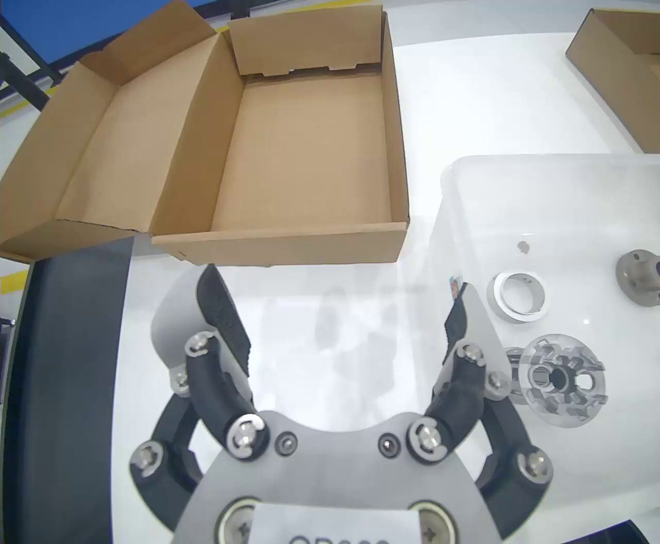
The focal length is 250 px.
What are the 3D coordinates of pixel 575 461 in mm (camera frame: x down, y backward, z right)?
(145, -166, 195)

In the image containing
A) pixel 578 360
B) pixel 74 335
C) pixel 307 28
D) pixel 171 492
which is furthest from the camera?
pixel 307 28

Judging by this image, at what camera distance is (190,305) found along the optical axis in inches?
3.38

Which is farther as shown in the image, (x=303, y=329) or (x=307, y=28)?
(x=307, y=28)

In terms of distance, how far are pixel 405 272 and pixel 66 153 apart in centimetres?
43.8

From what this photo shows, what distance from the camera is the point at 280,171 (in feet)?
0.951

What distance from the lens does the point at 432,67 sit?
0.320 metres

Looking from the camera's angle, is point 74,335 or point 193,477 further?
point 74,335

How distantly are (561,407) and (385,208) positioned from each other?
0.681ft

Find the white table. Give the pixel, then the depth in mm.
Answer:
(464,77), 307 mm

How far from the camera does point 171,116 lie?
0.260 meters

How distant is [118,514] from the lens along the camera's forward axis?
0.639 feet

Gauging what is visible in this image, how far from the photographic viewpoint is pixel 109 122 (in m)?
0.305

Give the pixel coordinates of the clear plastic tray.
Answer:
(567,206)

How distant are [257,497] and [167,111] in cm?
35.5

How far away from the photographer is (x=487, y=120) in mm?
280

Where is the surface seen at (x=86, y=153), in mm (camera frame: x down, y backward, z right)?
(-155, -295, -304)

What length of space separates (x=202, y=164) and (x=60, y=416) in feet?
1.013

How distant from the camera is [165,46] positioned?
0.308m
